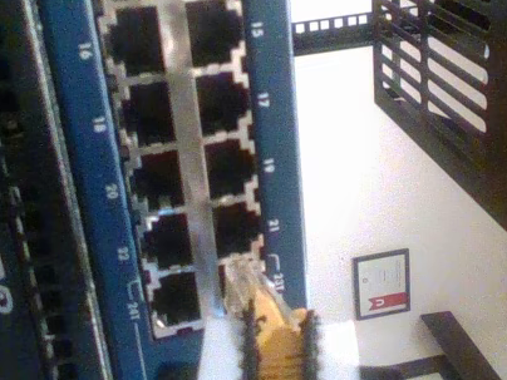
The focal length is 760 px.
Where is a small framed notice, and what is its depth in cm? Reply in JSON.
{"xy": [380, 272], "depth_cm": 399.2}
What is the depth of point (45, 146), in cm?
12.8
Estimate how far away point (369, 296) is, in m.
4.03
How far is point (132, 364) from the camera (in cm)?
16.0
